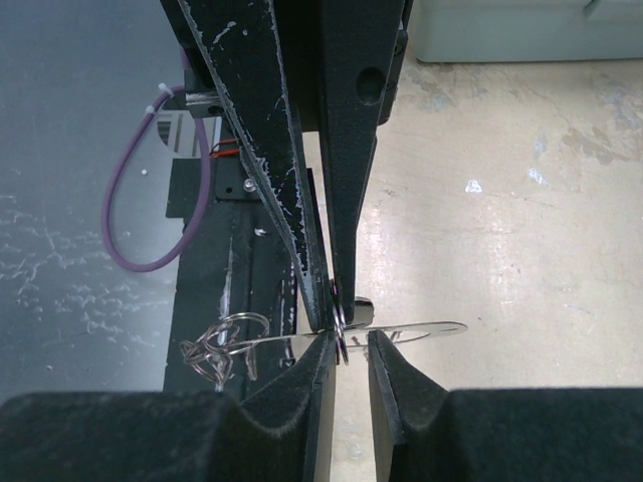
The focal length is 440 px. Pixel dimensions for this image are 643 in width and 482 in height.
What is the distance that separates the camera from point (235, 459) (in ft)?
0.128

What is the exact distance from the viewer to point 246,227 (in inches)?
17.21

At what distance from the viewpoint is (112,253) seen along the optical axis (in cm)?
42.6

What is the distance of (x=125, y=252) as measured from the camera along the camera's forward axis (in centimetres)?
43.2

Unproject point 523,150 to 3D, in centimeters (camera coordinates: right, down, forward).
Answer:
(22.0, -9.9, 45.7)

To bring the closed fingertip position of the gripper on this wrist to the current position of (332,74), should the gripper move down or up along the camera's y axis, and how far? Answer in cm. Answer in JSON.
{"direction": "up", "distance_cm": 7.0}

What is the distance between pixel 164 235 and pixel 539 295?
1.205 feet

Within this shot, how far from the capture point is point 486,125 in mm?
469

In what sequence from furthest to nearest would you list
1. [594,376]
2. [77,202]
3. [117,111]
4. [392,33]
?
1. [117,111]
2. [77,202]
3. [594,376]
4. [392,33]

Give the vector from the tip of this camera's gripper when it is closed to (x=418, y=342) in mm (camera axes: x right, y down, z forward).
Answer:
(79, 66, 247)

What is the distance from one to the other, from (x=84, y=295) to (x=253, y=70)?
383 mm

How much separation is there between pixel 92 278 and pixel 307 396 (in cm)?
40.1

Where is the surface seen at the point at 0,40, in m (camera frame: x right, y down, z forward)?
(-0.362, -0.227, 0.526)

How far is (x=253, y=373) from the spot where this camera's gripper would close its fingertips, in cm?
26.3

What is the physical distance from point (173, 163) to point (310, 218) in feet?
1.217

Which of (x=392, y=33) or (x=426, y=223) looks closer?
(x=392, y=33)

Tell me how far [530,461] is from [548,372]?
0.412 meters

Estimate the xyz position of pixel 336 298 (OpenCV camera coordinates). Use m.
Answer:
(0.005, 0.019, 0.146)

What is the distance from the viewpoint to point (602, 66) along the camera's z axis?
490mm

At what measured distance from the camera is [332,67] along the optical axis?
10.8 cm

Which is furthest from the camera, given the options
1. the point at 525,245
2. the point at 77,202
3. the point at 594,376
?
the point at 77,202

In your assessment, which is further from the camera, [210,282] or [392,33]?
[210,282]

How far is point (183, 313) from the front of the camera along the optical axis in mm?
409

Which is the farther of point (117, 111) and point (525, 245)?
point (117, 111)

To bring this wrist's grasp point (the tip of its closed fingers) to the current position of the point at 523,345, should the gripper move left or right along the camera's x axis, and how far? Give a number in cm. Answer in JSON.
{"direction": "right", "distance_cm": 17.7}

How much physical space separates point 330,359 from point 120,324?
0.353 m

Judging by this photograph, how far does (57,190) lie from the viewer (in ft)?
1.501
